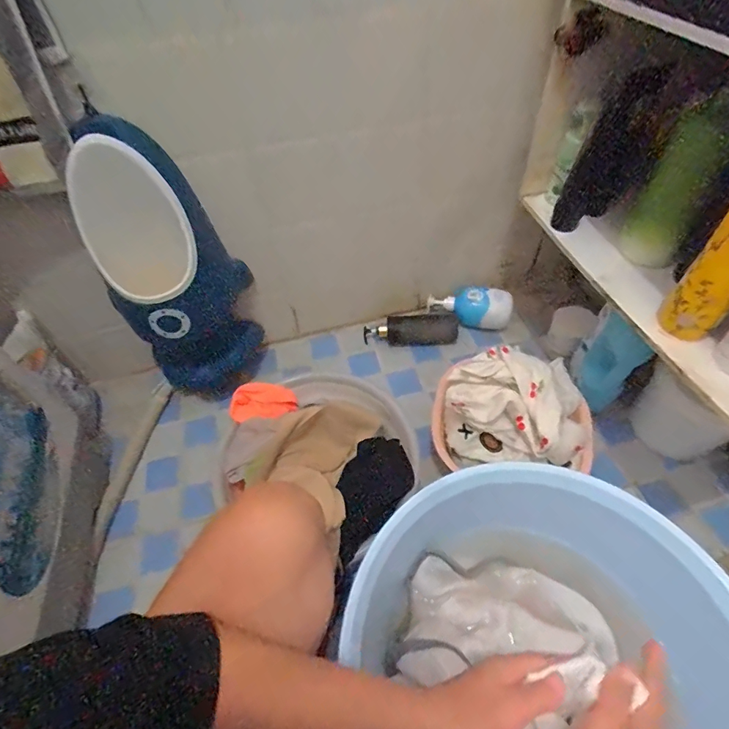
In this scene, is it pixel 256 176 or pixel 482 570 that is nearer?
pixel 482 570

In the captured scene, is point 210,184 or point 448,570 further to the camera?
point 210,184

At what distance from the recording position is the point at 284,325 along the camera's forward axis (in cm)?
98.8

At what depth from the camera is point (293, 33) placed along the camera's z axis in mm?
554

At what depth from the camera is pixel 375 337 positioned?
3.325ft

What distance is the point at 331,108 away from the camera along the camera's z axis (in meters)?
0.708

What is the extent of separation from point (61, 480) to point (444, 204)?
91.2 centimetres

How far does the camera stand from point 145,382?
92.6 cm

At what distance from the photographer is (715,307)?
1.668 feet

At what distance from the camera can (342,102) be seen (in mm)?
714

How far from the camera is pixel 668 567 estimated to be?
19.31 inches

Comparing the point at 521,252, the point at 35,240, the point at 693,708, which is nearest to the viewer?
the point at 693,708

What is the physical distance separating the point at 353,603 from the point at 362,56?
781 millimetres

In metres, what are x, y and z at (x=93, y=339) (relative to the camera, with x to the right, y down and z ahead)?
(-0.548, -0.051, 0.840)

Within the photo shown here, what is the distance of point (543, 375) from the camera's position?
677 millimetres

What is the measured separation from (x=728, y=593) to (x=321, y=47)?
0.833 m

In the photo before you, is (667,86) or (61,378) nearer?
(667,86)

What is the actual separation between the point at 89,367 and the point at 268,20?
715 millimetres

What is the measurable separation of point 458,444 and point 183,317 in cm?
54.0

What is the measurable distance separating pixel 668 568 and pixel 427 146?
32.35 inches

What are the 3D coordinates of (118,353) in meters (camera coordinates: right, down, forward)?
(-0.519, -0.024, 0.876)

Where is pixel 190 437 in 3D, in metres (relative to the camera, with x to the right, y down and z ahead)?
(-0.382, 0.160, 0.913)

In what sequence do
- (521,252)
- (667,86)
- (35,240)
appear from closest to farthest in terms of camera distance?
(667,86) < (35,240) < (521,252)
